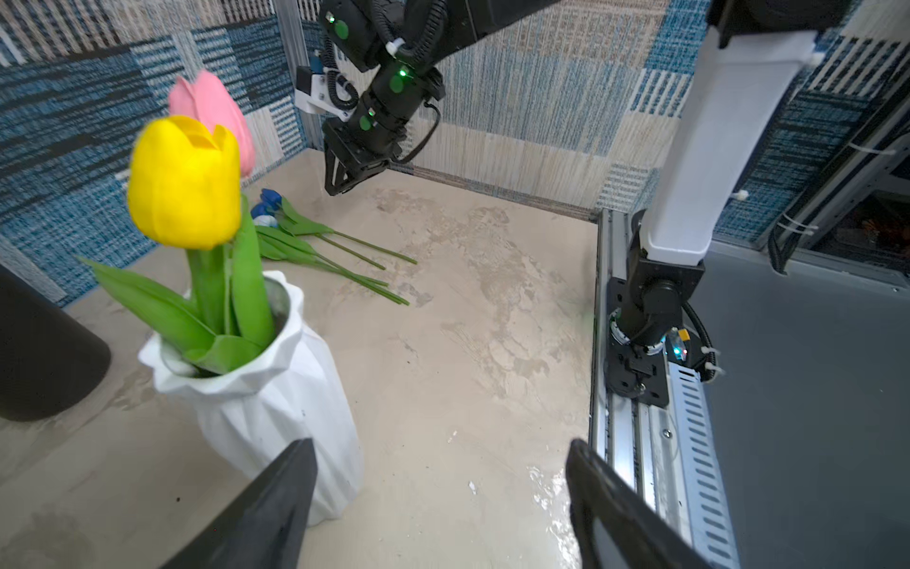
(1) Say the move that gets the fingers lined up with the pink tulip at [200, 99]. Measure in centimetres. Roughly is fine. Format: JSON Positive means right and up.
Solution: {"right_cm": -10, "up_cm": 9}
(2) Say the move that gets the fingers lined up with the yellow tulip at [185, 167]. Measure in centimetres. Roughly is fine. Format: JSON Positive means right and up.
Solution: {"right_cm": -8, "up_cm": 7}
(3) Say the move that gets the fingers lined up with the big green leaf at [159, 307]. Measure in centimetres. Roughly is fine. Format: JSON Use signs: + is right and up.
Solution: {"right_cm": -12, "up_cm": 2}
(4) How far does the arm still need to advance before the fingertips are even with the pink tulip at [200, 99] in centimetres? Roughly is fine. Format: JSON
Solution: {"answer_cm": 10}
